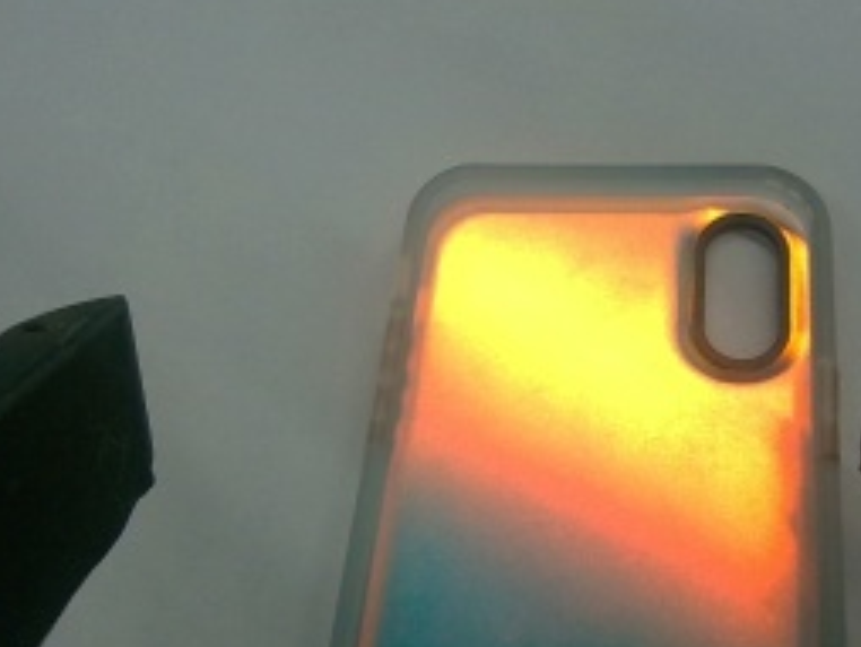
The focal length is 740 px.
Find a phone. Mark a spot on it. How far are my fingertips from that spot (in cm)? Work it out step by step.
Where the fingertips would meet: at (511, 378), depth ≈ 11.2 cm
Phone: at (591, 591), depth ≈ 11.6 cm
Forward = object depth − fingertip depth = 11.6 − 11.2 = 0.4 cm
Right of the fingertips ≈ 1.3 cm
Down from the fingertips ≈ 3.4 cm
Total distance = √(forward² + right² + down²) = √(0.4² + 1.3² + 3.4²) = 3.7 cm
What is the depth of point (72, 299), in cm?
15.6
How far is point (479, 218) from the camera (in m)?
0.146
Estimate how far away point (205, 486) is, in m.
0.135
